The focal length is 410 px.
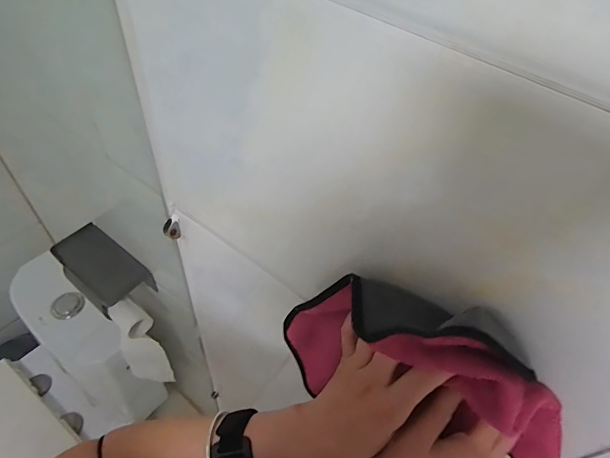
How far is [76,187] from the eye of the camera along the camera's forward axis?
121.5 centimetres

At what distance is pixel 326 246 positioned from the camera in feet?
1.140

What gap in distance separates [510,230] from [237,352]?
63.5cm

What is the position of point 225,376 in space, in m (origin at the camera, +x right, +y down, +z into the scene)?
(-0.158, 0.294, 0.806)

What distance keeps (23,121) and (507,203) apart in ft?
3.785

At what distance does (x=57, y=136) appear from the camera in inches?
43.12

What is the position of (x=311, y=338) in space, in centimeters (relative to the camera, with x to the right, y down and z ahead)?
(0.7, 11.3, 42.0)

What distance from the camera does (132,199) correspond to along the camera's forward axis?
2.517ft

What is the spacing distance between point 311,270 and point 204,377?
0.698 metres

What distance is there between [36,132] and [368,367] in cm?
110.0

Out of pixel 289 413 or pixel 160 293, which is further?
pixel 160 293

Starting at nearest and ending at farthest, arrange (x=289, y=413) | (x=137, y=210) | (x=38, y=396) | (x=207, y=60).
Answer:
1. (x=207, y=60)
2. (x=289, y=413)
3. (x=137, y=210)
4. (x=38, y=396)

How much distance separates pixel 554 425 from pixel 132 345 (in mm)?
822

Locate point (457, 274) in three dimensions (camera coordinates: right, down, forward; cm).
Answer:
(10.4, 3.1, 27.6)

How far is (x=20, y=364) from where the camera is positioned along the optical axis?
3.696 ft

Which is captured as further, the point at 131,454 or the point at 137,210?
the point at 137,210

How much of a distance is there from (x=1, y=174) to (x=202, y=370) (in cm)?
73.2

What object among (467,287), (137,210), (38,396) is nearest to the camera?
(467,287)

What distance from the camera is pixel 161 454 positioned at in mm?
374

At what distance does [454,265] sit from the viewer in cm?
27.1

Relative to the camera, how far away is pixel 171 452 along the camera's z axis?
0.377 metres

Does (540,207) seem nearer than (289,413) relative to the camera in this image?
Yes

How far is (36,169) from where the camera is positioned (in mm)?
1107
